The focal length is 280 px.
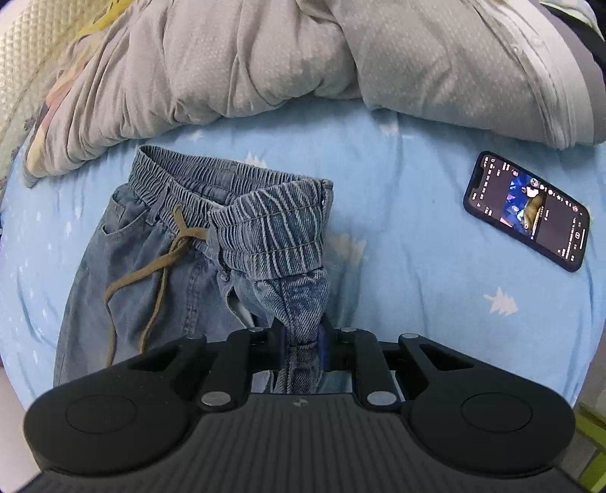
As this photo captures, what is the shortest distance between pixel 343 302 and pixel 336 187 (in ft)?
0.368

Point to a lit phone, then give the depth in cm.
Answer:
(527, 211), 20.7 cm

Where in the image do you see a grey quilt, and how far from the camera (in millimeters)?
(265, 57), 227 millimeters

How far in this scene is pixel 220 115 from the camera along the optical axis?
1.061ft

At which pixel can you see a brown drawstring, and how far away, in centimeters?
[166,259], 26.4 centimeters

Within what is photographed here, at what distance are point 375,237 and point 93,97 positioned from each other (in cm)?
49.8

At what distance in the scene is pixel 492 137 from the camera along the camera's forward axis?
0.231 m

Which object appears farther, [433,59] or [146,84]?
[146,84]

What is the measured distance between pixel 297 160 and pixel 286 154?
17 mm

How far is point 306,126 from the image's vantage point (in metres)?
0.299

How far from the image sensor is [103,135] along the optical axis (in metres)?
0.350

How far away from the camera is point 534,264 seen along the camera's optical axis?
201mm

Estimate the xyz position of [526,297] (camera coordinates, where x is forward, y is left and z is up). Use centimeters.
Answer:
(19.8, -20.6, -4.6)

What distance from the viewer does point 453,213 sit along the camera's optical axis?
23.7cm

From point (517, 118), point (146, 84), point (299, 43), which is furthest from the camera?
point (146, 84)

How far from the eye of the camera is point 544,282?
0.194 m

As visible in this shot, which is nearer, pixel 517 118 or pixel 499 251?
pixel 517 118

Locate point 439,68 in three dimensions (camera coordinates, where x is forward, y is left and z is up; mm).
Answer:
(167, -104, 138)

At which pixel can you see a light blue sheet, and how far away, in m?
[436,303], 0.226 m

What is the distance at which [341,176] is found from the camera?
0.275m

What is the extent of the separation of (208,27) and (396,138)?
9.68 inches
